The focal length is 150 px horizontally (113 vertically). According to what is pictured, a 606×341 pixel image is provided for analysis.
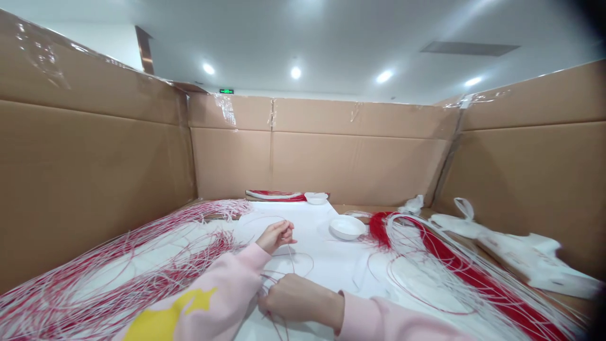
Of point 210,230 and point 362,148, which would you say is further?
point 362,148

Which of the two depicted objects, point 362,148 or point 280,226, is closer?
point 280,226

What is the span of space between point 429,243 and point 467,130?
2.025ft

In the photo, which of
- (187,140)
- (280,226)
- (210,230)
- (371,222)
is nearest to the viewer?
(280,226)

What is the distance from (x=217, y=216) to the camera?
0.572 m

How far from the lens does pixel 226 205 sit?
61.8cm

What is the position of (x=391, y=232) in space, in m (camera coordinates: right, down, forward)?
(0.332, 0.290, 0.519)

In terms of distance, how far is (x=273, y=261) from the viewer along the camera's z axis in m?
0.375

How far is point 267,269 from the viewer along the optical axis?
346 mm

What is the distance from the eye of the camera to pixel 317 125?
2.086 ft

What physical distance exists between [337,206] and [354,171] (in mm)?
247

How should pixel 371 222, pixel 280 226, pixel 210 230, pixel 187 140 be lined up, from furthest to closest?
pixel 187 140 → pixel 371 222 → pixel 210 230 → pixel 280 226

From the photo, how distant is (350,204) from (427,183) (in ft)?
1.296

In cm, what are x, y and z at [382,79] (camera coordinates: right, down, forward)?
(209.1, -293.4, 362.2)

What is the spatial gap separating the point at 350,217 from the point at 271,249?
336mm

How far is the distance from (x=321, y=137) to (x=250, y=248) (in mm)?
571

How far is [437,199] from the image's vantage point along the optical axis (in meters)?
0.767

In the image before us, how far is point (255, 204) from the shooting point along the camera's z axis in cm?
69.2

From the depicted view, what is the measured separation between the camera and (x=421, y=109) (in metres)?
0.627

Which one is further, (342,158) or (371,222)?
(342,158)

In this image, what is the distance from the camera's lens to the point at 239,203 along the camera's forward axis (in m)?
0.638

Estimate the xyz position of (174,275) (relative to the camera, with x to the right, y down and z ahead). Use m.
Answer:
(-0.257, 0.295, 0.311)

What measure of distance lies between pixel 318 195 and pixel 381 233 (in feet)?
1.059
